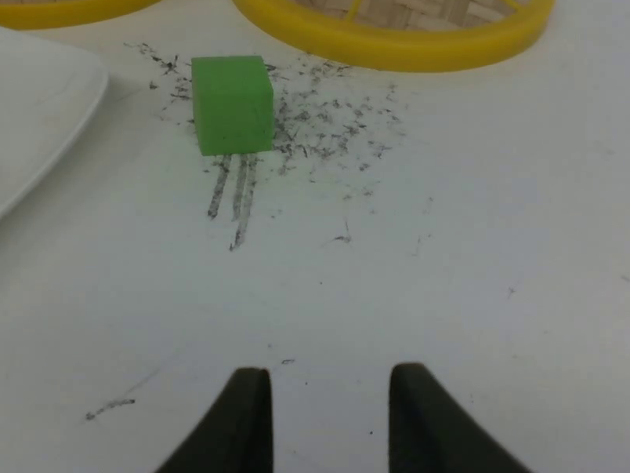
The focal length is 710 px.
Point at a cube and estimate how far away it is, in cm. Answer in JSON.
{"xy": [232, 85], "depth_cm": 33.0}
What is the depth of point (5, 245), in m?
0.29
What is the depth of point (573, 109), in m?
0.40
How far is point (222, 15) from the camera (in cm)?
45.1
